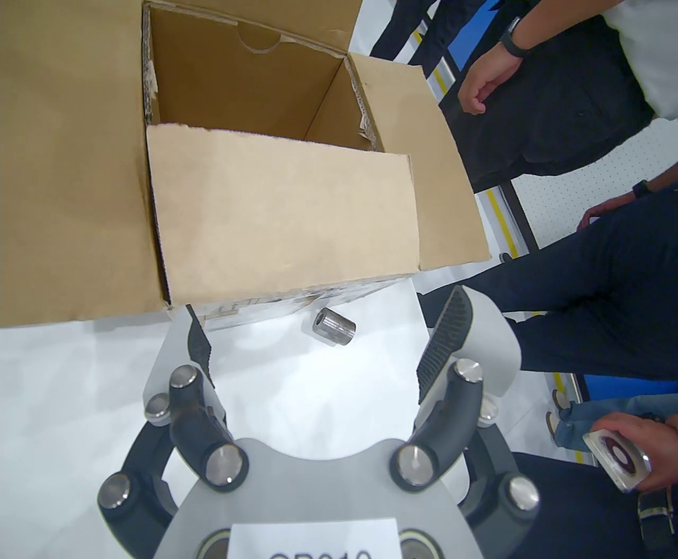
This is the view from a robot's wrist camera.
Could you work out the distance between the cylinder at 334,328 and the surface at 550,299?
Approx. 66.4 cm
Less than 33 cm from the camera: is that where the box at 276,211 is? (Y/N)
Y
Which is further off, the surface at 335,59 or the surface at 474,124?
The surface at 474,124
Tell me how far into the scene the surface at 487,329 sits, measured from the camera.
Approx. 8.1 cm
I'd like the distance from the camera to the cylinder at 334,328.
Approx. 33.9 cm
